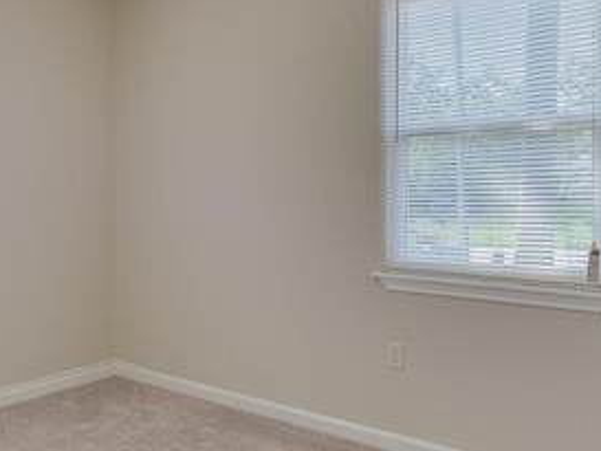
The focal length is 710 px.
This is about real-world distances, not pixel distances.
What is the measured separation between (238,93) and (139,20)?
0.91 meters

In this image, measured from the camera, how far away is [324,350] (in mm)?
3532

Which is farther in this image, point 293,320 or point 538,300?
point 293,320

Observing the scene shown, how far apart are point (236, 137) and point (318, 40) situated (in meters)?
0.68

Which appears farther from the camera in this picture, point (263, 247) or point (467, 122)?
point (263, 247)

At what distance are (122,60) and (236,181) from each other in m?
1.17

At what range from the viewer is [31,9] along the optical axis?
3686 millimetres

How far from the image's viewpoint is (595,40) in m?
2.80

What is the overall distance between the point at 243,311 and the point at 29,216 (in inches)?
50.8

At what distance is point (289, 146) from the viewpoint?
3590mm

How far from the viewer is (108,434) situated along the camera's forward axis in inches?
130

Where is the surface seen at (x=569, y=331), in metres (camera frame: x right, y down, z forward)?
(0.98, 0.39, 2.93)

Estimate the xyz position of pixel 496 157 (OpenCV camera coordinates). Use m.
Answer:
(0.76, -0.28, 3.02)

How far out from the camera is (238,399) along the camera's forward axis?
12.5 feet

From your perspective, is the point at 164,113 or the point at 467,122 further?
the point at 164,113

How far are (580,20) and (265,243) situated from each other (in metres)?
1.72

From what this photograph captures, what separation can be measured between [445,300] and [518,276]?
0.33m

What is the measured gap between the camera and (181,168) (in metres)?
4.00

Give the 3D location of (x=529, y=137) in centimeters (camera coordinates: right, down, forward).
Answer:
(86, -35, 294)

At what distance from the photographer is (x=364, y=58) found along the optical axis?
334cm

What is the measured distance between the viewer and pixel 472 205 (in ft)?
10.1
